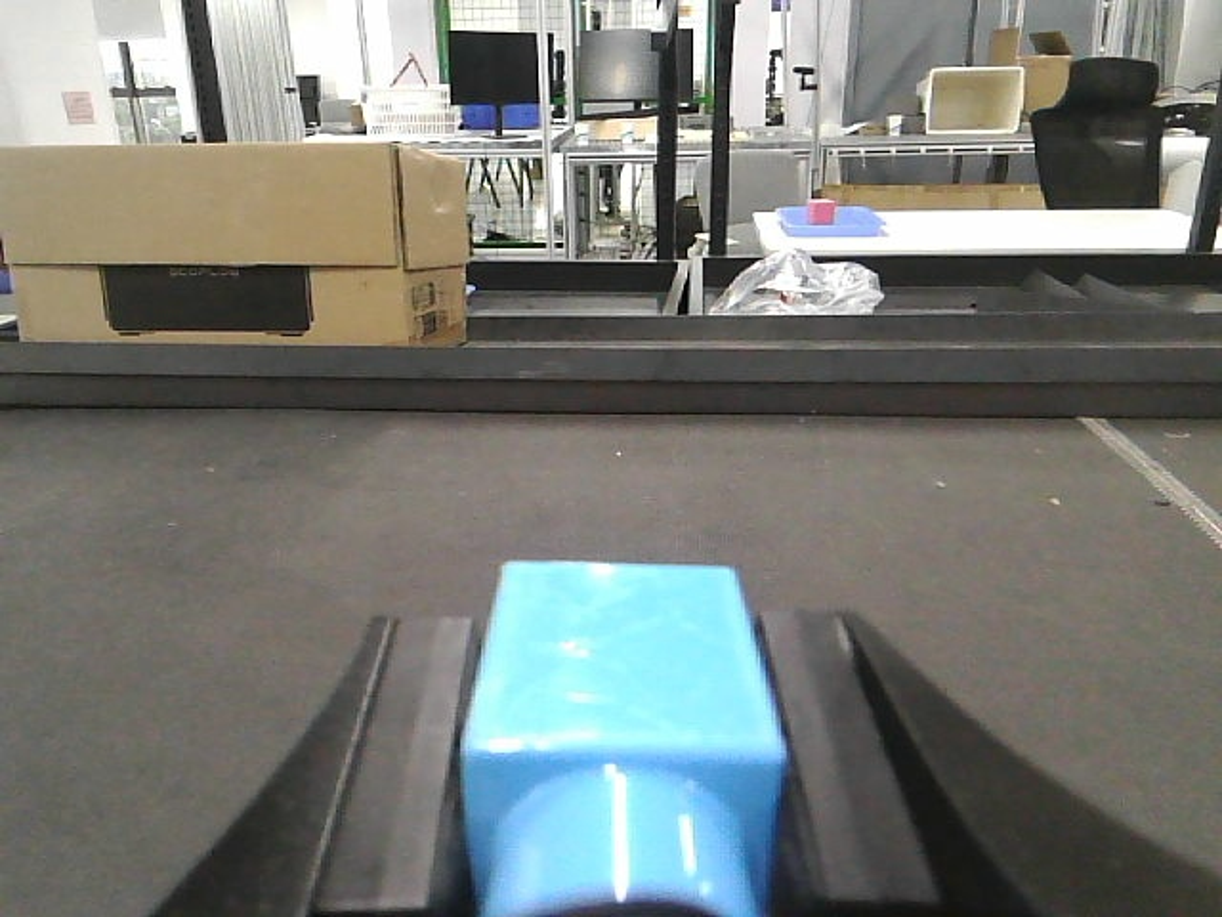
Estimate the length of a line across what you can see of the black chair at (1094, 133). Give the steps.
True size ≈ 35.8 cm
Edge pixels: (1032, 133), (1161, 133)
Size in pixels = 1161 − 1032 = 129 px
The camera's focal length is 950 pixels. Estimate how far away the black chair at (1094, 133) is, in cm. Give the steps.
Depth = focal length × true size / size in pixels = 950 × 35.8 / 129 = 263.6 cm
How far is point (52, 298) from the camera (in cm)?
106.0
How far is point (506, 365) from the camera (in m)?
1.011
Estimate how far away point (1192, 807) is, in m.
0.487
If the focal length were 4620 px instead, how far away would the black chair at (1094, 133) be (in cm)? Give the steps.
Depth = focal length × true size / size in pixels = 4620 × 35.8 / 129 = 1282.1 cm
